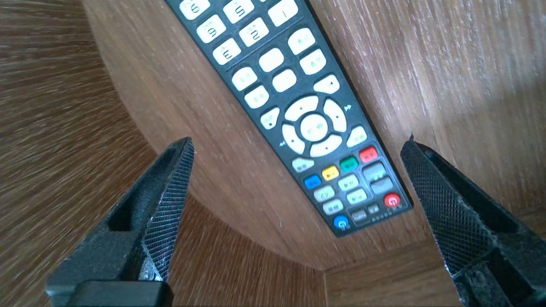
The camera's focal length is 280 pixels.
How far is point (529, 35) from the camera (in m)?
0.124
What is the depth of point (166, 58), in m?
0.142
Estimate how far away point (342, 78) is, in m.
0.123
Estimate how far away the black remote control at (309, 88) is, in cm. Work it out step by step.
Actual size ≈ 4.7 cm
Endpoints: (257, 126), (340, 66)
Size in pixels = sqrt((340 - 257)^2 + (126 - 66)^2) = 102 px
Distance from the camera = focal length * actual size / size in pixels = 280 * 4.7 / 102 = 12.9 cm
